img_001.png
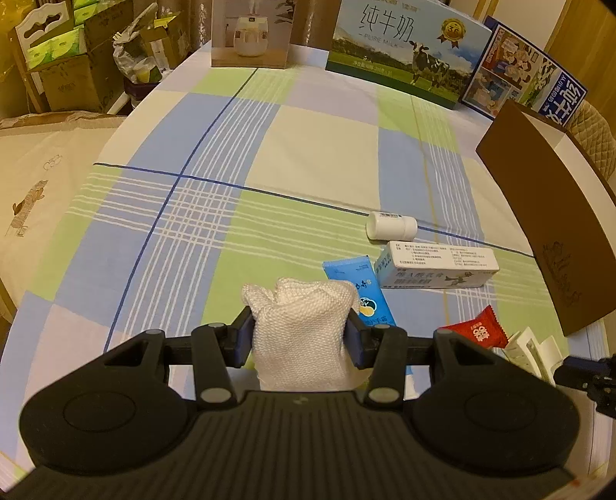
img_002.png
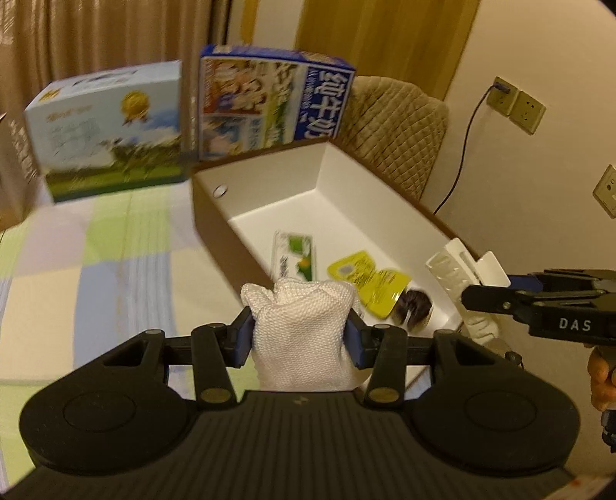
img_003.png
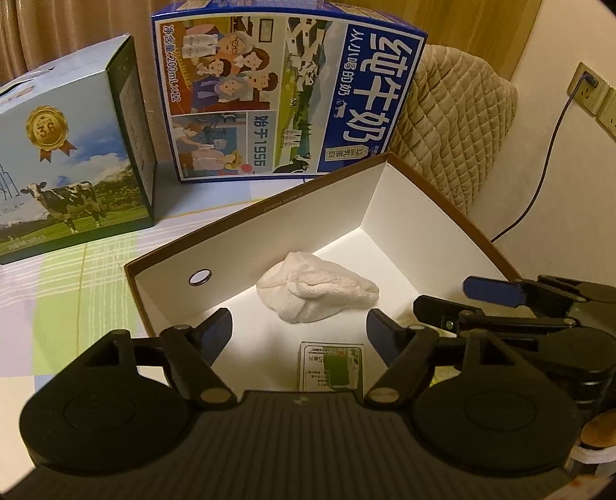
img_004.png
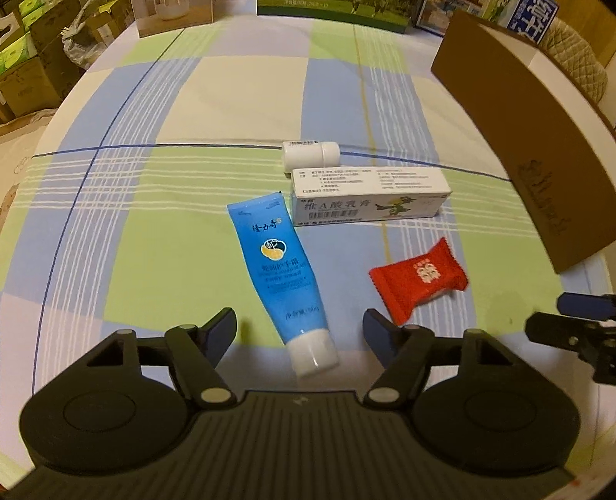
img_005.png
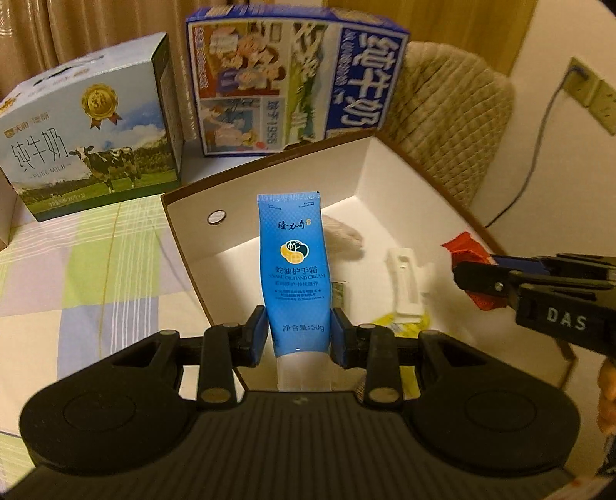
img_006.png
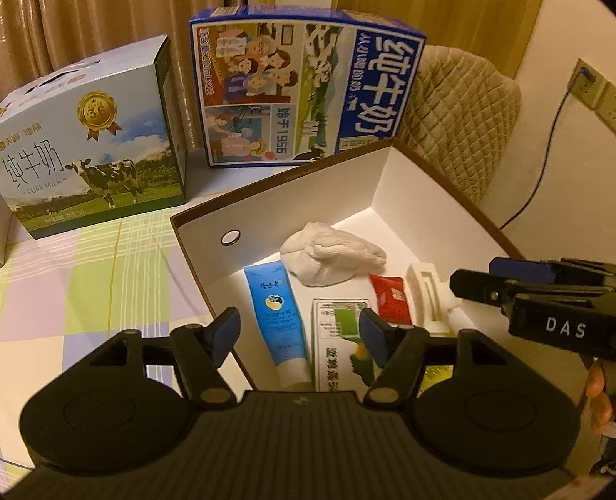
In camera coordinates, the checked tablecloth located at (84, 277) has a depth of 27.8 centimeters.
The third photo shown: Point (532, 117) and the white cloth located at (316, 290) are 63.9 centimeters apart.
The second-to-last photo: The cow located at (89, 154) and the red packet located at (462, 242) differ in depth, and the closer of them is the red packet.
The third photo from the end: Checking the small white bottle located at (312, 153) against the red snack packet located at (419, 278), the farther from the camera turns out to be the small white bottle.
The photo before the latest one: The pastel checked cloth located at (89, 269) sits 29.1 centimeters from the camera.
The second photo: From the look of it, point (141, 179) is 43.9 centimeters from the camera.
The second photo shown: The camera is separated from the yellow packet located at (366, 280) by 38.6 centimeters.
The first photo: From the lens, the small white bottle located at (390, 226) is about 25.8 centimeters away.
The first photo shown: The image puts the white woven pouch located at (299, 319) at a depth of 12.7 centimeters.
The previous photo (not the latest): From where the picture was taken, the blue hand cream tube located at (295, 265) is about 16.0 centimeters away.
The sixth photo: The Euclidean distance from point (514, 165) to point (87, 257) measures 88.0 centimeters.
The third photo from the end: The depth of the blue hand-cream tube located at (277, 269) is 19.0 centimeters.
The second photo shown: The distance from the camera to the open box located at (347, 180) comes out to 46.0 centimeters.
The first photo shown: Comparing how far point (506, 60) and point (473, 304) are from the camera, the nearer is point (473, 304).
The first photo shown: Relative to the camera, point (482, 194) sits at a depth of 34.5 centimeters.
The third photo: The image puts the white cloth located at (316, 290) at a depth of 21.0 centimeters.
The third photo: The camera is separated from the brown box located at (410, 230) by 27.3 centimeters.
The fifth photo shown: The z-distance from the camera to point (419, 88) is 41.7 centimeters.
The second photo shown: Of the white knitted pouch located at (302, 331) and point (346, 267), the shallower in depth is the white knitted pouch located at (302, 331).
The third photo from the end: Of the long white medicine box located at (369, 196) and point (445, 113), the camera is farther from point (445, 113).
